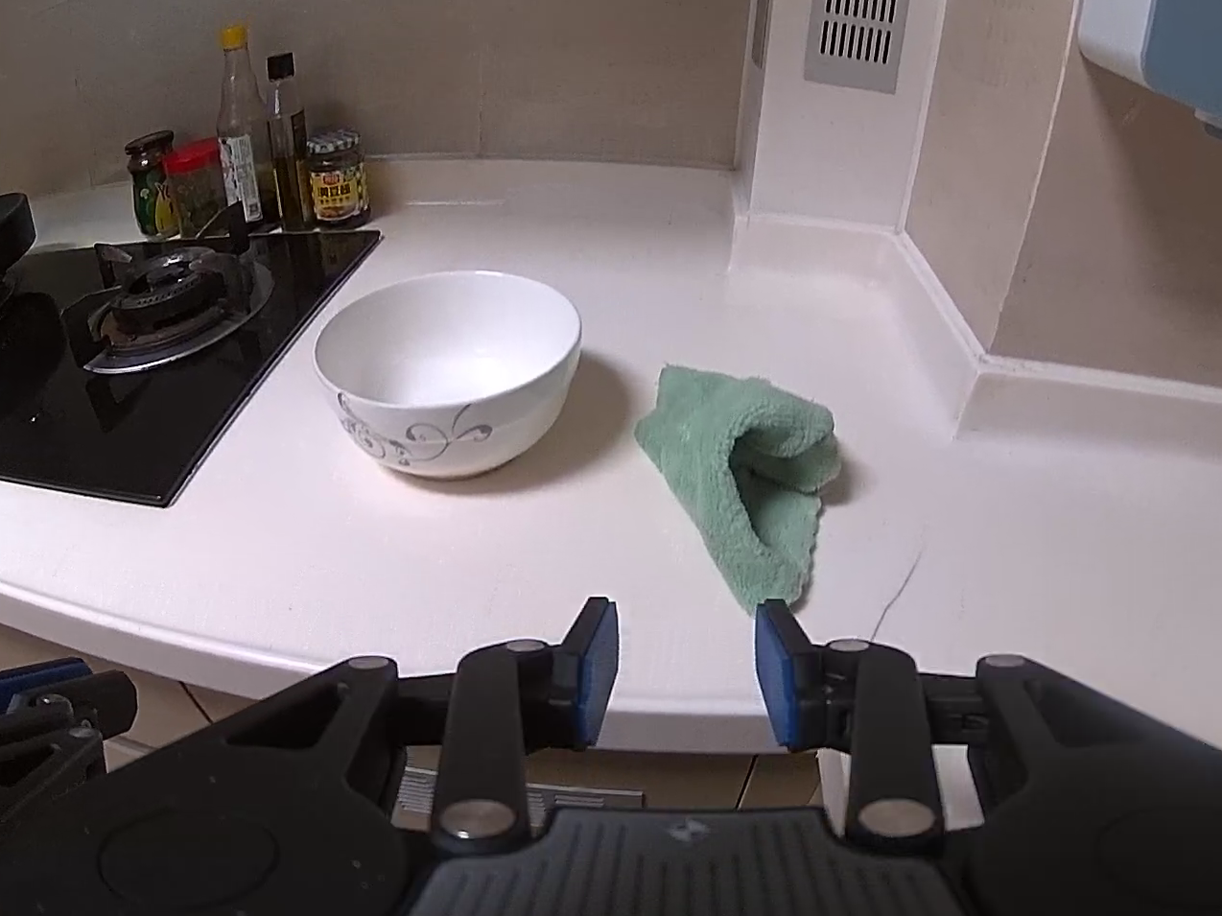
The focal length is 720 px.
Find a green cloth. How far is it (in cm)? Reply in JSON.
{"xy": [725, 468], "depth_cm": 32.8}
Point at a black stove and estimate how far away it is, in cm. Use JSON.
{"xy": [107, 364], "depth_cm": 44.2}
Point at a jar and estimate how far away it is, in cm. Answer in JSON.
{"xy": [336, 165], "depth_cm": 63.5}
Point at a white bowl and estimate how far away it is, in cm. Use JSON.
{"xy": [448, 373], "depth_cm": 45.6}
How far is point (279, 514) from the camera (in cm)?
35.9
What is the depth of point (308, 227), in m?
0.672
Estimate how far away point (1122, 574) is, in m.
0.372
